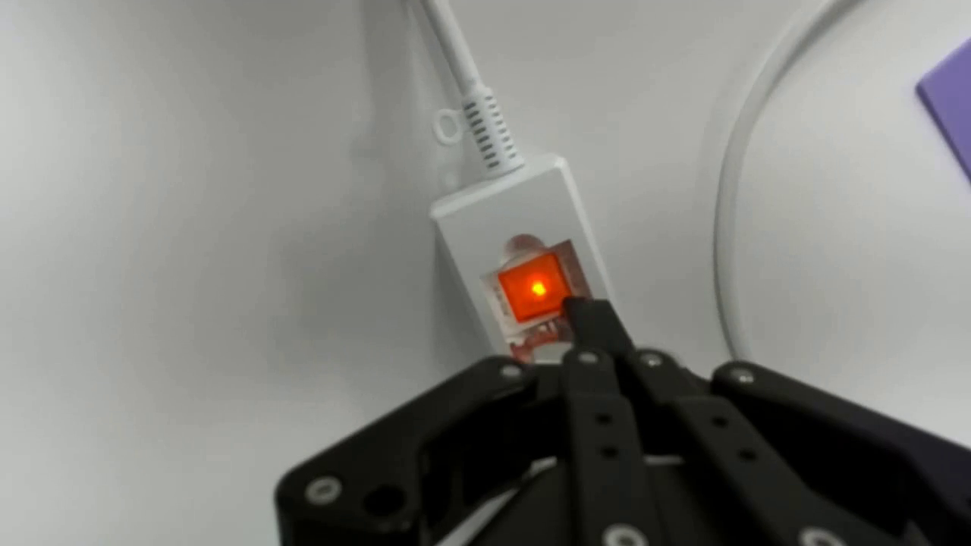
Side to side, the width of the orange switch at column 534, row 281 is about 2.1cm.
